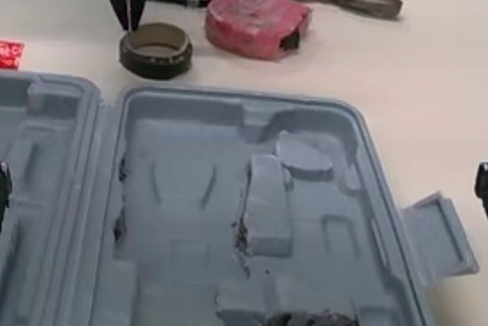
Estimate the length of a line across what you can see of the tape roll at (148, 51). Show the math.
Real size ~ 4.0 cm
Edges: (120, 51), (192, 51)
Size in the image = 192 - 120 = 72 px
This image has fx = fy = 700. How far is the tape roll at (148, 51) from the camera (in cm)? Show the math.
Depth = focal length * real size / size in the image = 700 * 4.0 / 72 = 38.9 cm
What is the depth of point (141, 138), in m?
0.323
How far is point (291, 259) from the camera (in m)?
0.262
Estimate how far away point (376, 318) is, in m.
0.243
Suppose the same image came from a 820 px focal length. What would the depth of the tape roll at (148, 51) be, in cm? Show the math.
Depth = focal length * real size / size in the image = 820 * 4.0 / 72 = 45.6 cm
